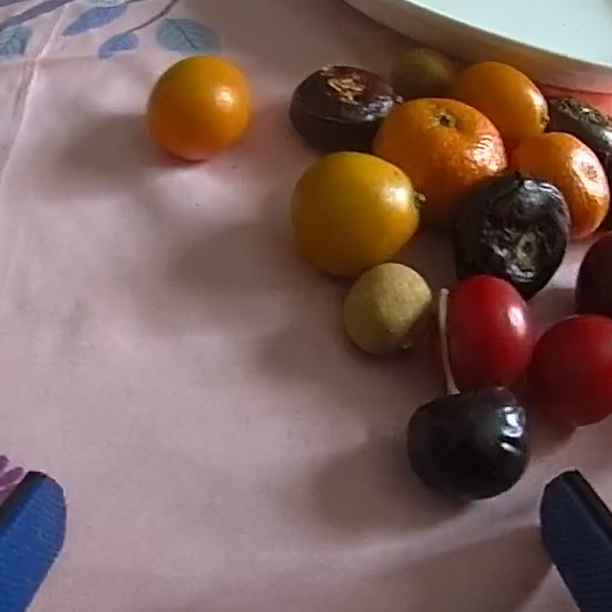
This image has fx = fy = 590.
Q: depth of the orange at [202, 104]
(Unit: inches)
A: Its depth is about 7.1 inches.
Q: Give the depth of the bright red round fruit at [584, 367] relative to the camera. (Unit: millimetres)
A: About 139 millimetres.
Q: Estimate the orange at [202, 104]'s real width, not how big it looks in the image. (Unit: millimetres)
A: It measures about 35 millimetres.
